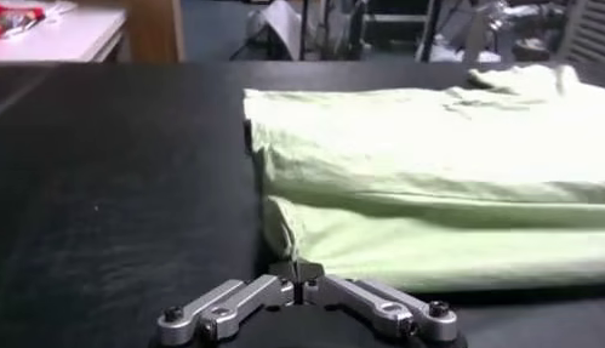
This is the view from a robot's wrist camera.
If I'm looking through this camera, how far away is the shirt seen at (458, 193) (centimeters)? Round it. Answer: about 30 cm
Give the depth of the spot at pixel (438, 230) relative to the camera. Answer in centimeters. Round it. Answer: about 28 cm
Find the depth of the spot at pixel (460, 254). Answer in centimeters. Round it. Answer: about 25 cm
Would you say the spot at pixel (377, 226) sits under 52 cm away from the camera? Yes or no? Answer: yes
